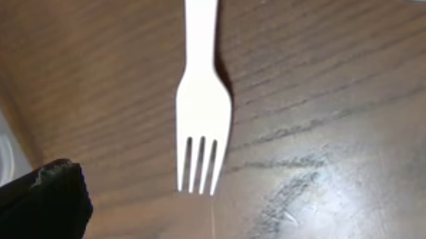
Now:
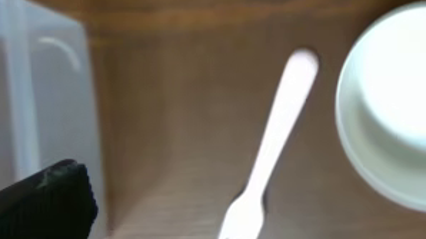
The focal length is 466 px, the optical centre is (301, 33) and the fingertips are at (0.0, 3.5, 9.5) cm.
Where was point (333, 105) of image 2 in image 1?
out of view
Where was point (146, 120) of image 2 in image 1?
[23, 13]
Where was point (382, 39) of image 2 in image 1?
out of view
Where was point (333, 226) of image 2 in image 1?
[332, 73]
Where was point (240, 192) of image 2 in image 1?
[183, 68]
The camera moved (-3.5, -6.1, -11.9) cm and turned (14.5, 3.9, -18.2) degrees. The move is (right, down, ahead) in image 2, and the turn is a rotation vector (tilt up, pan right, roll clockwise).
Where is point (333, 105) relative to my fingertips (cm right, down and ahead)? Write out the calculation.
In image 1: out of view, so can't triangulate
Depth by eye ≈ 32.0 cm
Right of the camera = (x - centre x) · depth / focal length = (333 - 301) · 32.0 / 466 = 2.2 cm
Down from the camera = (y - centre y) · depth / focal length = (105 - 33) · 32.0 / 466 = 4.9 cm
Offset = (right, down, depth) - fingertips = (2.2, 4.9, 32.0) - (0.0, 3.5, 9.5) = (2.2, 1.4, 22.5) cm
Would closing now pinch that exact spot? no
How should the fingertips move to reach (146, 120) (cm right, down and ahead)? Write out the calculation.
In image 1: (23, 13)
Lens distortion: small
Without the rotation = (23, 13) rotated by (-14.5, -3.9, 18.2) degrees = (-18, 36)
Shift in x = -18 - 146 = -164 px
Pixels from centre = -18 - 301 = -319 px
Depth = (focal length · move right - pixels from centre · move ahead) / shift = (466 · (-3.5) - (-319) · (-11.9)) / (-164) = (-1631 - 3796.1) / (-164) = -5427.1 / (-164) = 33.1 cm
Right of the camera = (x - centre x) · depth / focal length = (146 - 301) · 33.1 / 466 = -11.0 cm
Down from the camera = (y - centre y) · depth / focal length = (120 - 33) · 33.1 / 466 = 6.2 cm
Offset = (right, down, depth) - fingertips = (-11.0, 6.2, 33.1) - (0.0, 3.5, 9.5) = (-11.0, 2.7, 23.6) cm
Would closing now pinch that exact spot? no
